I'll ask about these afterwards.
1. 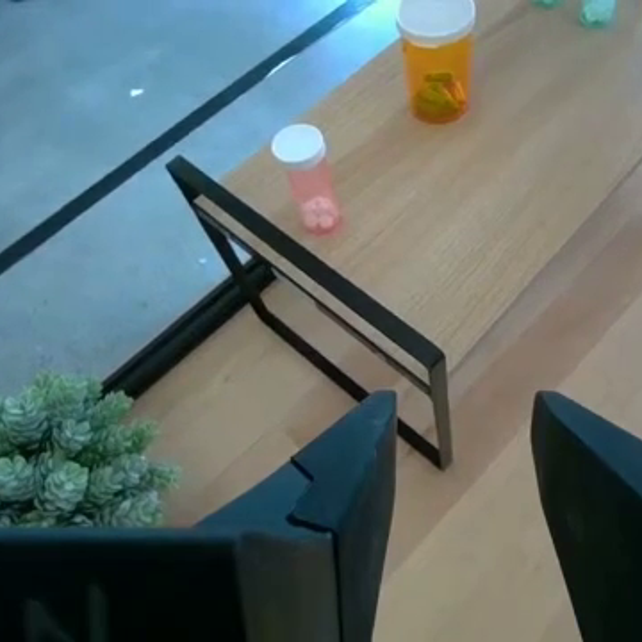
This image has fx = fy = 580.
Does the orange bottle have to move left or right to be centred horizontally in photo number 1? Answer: left
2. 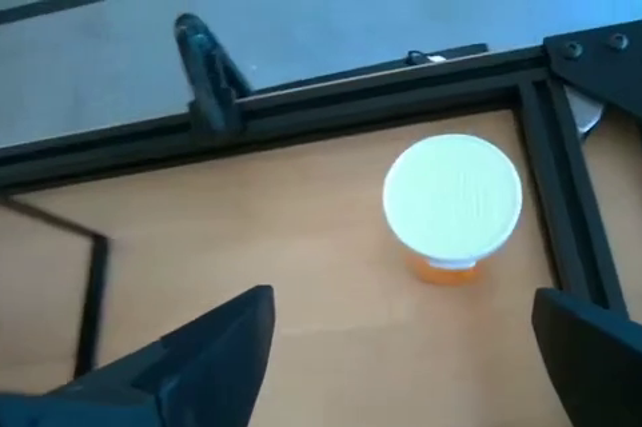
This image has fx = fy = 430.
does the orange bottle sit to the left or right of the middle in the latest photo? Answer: right
